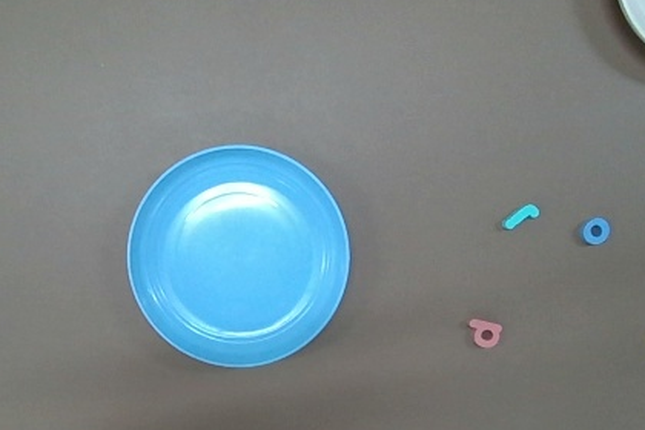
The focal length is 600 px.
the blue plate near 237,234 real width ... 19.7 cm
